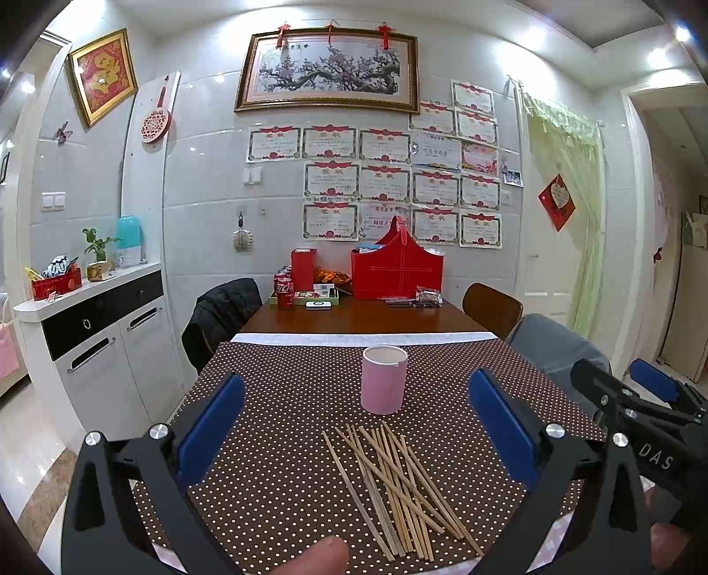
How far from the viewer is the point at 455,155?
1.26 m

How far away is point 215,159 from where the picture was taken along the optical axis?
3.807 feet

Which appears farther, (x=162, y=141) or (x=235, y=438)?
(x=162, y=141)

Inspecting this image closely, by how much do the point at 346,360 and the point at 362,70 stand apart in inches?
56.42

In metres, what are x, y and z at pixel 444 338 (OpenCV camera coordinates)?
(0.268, 0.129, 0.792)

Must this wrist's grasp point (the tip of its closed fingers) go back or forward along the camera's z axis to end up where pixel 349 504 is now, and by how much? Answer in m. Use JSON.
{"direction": "forward", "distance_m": 0.150}

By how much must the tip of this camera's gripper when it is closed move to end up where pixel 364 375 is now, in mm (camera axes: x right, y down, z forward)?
(16, 106, 339)

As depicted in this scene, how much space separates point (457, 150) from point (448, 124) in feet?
0.53

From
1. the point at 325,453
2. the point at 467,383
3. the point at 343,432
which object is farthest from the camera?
the point at 467,383

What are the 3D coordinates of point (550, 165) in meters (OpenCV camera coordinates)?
(1.374, -0.923, 1.395)

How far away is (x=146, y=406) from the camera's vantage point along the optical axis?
100.5 centimetres

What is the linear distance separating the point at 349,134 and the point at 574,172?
1582 millimetres

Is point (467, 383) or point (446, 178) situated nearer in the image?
point (467, 383)

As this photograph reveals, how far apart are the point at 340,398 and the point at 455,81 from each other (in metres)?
1.69

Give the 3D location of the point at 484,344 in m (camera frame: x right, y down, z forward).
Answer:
(0.387, 0.146, 0.749)

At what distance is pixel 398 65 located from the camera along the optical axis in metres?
1.08

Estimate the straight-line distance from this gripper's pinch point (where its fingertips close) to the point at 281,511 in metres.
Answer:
0.29

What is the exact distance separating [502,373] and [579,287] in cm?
183.6

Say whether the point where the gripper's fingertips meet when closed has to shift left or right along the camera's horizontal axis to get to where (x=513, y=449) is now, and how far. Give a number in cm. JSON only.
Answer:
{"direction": "right", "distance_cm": 5.3}

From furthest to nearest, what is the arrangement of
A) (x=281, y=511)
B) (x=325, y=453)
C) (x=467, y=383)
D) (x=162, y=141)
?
1. (x=162, y=141)
2. (x=467, y=383)
3. (x=325, y=453)
4. (x=281, y=511)

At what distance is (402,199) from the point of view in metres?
1.31

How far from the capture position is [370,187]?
4.204 feet

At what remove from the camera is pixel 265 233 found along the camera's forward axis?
50.97 inches

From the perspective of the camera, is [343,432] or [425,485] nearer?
[425,485]

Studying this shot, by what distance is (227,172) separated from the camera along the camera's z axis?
1.19m

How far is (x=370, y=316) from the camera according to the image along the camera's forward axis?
39.23 inches

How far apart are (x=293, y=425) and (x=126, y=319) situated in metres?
1.10
